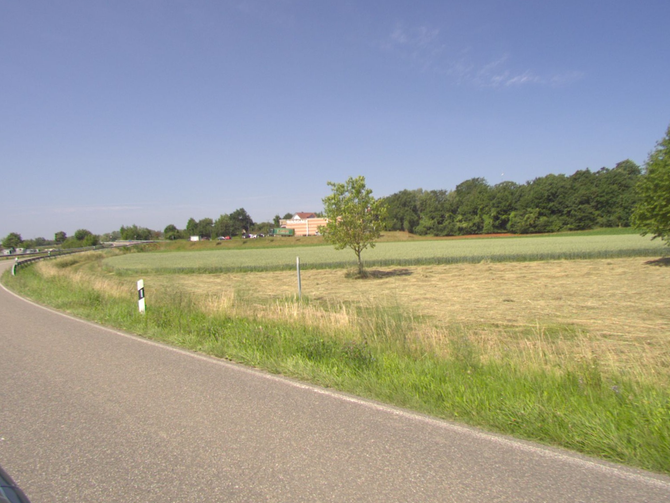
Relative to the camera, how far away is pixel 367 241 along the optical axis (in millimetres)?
29506

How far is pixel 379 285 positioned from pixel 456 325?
13.0 metres

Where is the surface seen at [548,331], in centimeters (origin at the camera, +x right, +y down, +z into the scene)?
(543, 197, 1119)

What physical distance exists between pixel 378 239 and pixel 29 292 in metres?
18.9

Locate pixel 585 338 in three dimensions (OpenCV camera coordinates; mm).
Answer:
(5962, 2005, 10497)

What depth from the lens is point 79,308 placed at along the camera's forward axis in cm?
1264

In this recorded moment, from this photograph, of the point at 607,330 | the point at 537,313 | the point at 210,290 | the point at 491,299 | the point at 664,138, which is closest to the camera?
the point at 607,330

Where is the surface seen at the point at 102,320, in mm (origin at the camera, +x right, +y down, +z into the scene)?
(-5500, 1586, 10523)

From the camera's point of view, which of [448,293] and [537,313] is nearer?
[537,313]

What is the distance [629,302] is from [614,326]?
237 inches

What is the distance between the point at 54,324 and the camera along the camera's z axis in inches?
399

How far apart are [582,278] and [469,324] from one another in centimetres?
1516

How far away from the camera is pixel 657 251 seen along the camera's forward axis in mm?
35785

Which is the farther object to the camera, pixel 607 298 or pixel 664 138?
pixel 664 138

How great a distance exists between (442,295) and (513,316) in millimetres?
7307

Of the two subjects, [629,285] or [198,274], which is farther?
[198,274]

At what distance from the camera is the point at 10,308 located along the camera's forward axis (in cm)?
1339

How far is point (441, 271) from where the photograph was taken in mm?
31798

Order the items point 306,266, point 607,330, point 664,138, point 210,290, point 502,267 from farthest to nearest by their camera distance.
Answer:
point 306,266 > point 502,267 > point 664,138 > point 210,290 > point 607,330

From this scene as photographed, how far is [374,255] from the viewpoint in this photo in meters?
42.9

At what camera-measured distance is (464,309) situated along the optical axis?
1535 centimetres

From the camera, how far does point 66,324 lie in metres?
10.3

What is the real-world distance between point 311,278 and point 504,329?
67.1ft
